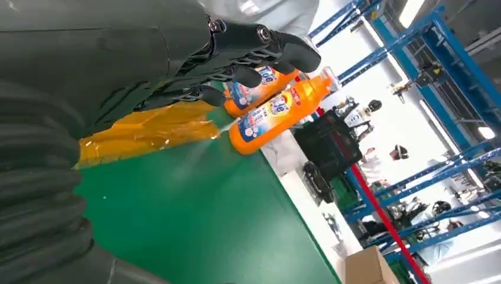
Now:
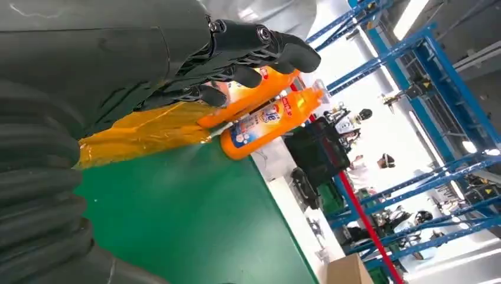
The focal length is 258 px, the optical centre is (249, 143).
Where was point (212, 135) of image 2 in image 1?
[221, 131]
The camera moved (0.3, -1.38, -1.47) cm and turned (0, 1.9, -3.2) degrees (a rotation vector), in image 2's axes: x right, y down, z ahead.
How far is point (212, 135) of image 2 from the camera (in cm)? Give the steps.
Match in image 1: (221, 131)
Lens distortion: small
Without the rotation = (221, 131) rotated by (0, -1.9, 3.2) degrees = (213, 129)
Parallax in y = 129 - 135 = -6 px, too small to triangulate
Depth ≈ 61.7 cm
